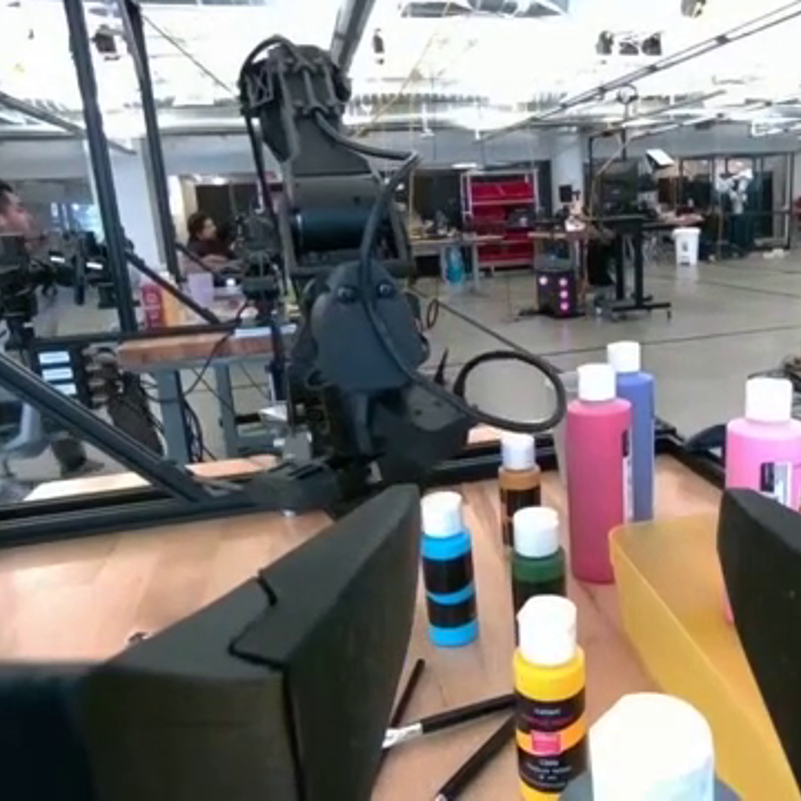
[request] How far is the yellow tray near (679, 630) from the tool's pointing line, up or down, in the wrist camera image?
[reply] Down by 18.8 cm.
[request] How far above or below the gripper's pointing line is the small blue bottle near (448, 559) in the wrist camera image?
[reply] Down by 20.5 cm.
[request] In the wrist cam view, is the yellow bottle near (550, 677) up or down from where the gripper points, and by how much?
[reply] Down by 17.8 cm.
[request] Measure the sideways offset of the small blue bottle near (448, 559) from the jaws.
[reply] Left by 5.1 cm.
